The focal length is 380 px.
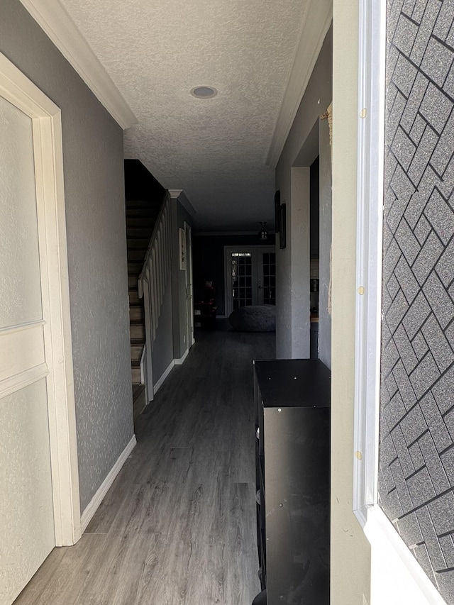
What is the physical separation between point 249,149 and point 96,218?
70.7 inches

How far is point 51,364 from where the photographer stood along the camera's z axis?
70.6 inches

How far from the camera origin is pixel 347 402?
0.62 metres

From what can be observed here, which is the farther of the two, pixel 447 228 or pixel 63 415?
pixel 63 415

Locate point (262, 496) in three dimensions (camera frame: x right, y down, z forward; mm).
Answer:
(135, 732, 1433)

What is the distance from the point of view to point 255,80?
7.34 ft

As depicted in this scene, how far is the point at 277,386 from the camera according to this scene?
4.66ft

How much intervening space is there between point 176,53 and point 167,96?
486 mm

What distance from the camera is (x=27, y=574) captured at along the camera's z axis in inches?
63.9

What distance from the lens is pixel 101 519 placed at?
2.08m

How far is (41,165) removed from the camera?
1.71 metres

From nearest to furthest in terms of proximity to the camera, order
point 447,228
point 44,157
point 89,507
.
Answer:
point 447,228 → point 44,157 → point 89,507

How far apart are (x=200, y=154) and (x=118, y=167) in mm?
1120

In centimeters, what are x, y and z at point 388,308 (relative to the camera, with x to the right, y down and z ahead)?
(21, 1, 50)

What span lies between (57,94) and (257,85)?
1.17 meters

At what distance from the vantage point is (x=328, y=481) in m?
1.27

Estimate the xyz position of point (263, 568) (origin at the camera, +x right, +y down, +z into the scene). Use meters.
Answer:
(0.14, 1.03, 1.47)

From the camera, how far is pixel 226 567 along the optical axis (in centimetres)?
172

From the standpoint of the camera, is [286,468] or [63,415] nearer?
[286,468]

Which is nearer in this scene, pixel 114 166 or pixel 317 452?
pixel 317 452

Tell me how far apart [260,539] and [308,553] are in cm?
36

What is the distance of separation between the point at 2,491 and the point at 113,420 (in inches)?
40.5

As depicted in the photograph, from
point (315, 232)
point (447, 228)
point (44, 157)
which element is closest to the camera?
point (447, 228)
